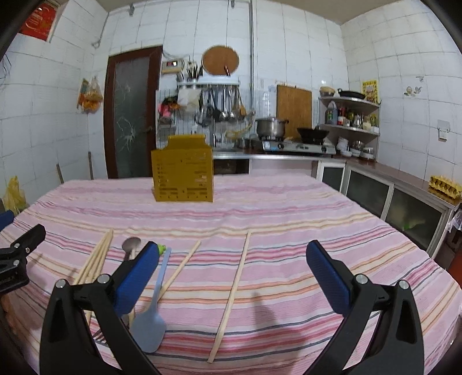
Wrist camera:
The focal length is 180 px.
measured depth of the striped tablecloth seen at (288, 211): 377 millimeters
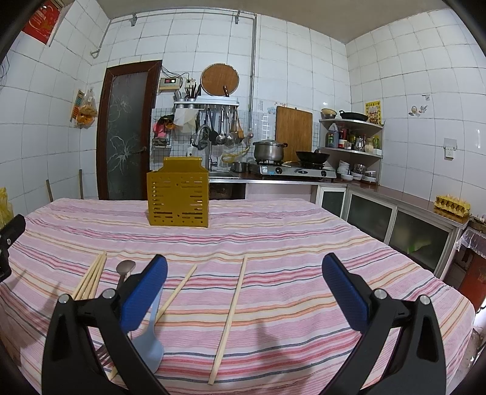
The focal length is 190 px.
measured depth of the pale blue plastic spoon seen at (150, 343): 127 millimeters
